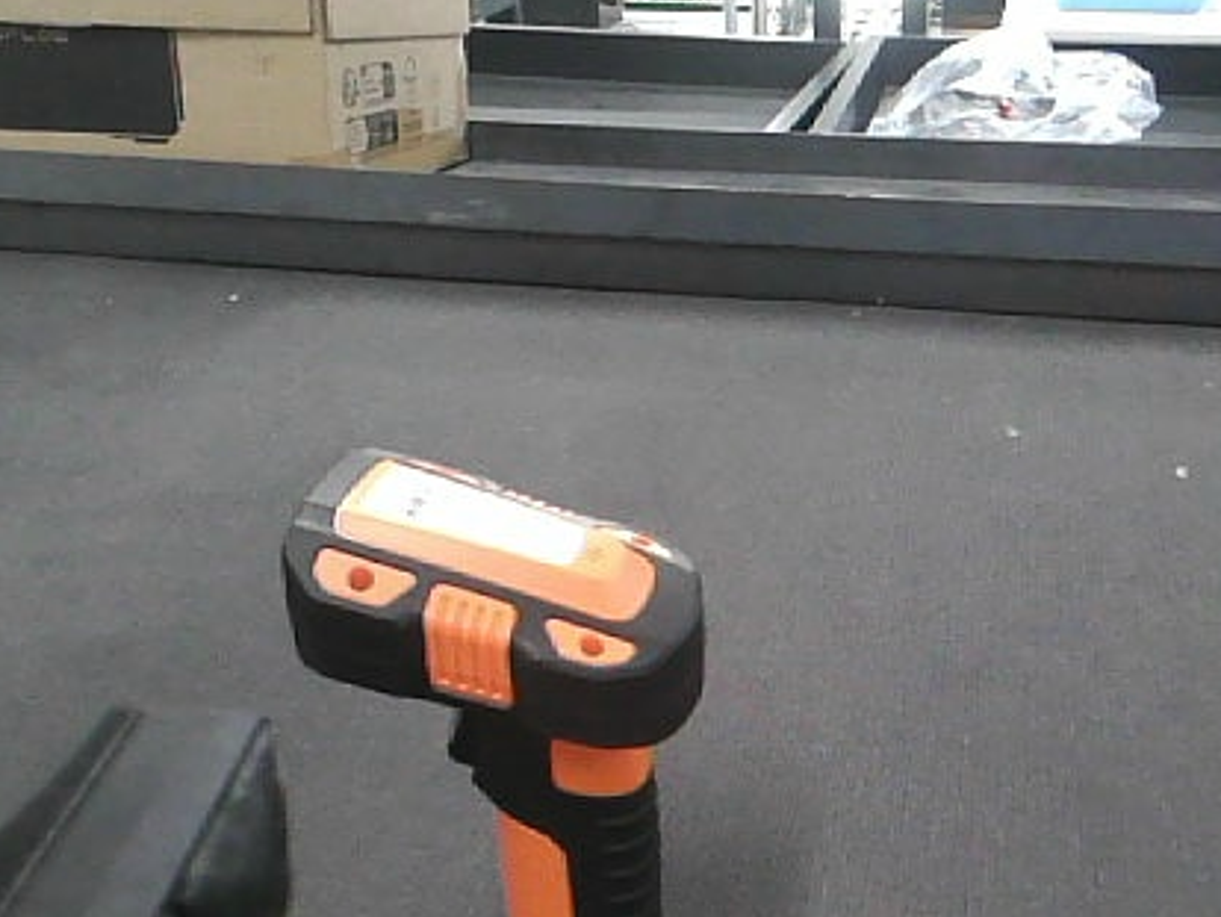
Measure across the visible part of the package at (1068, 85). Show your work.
Actual span ≈ 25.7 cm
Edges: (911, 81), (1153, 88)
Span in the image = sqrt((1153 - 911)^2 + (88 - 81)^2) = 242 px
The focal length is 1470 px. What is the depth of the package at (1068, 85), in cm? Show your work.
Depth = focal length * actual span / span in the image = 1470 * 25.7 / 242 = 156.1 cm
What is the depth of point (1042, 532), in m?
0.704
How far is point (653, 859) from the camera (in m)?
0.411
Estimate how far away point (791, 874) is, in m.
0.500
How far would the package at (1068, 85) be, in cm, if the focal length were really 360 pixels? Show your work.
Depth = focal length * actual span / span in the image = 360 * 25.7 / 242 = 38.2 cm
